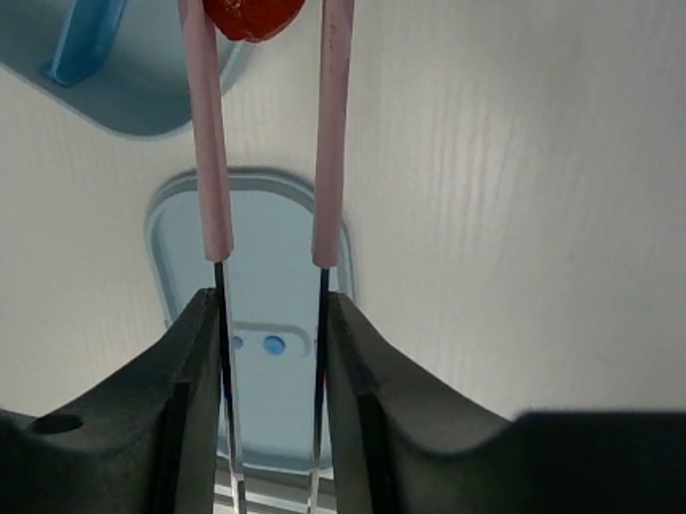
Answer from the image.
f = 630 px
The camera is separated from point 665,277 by 10.7 in.
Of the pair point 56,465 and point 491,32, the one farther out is point 491,32.
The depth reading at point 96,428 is 2.8 in.
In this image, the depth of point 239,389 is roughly 13.6 in.
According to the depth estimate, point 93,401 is 3.3 in from the camera.
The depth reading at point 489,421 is 3.0 in.
